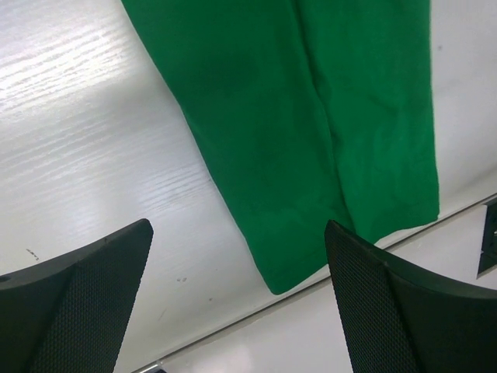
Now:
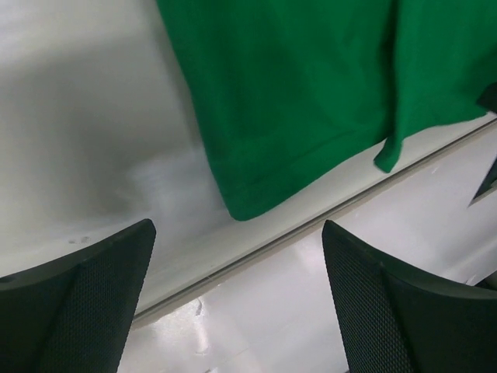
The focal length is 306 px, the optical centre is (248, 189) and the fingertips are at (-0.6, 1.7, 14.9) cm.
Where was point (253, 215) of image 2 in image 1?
[287, 289]
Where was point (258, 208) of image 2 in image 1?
[289, 281]
